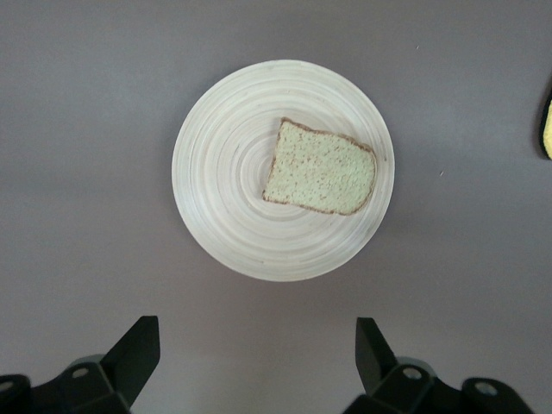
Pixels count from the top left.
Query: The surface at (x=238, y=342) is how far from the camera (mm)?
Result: Somewhere near 566 mm.
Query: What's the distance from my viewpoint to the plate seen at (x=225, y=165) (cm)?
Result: 47.4 cm or so.
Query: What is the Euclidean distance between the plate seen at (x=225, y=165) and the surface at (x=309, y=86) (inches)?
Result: ~6.1 in
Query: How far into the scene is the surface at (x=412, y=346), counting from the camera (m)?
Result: Estimated at 0.576 m.
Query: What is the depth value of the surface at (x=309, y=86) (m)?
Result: Depth: 0.436 m.
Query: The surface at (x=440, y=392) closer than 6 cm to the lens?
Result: No.
